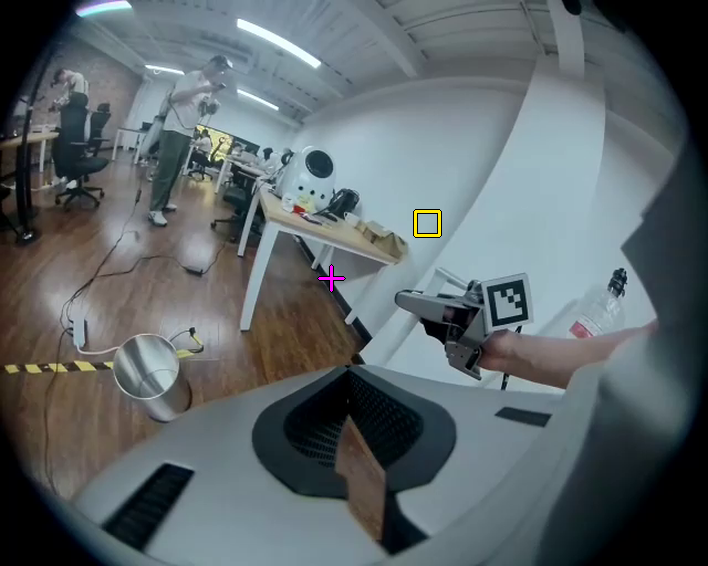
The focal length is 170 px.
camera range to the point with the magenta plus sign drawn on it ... 74 in
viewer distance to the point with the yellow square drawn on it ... 44 in
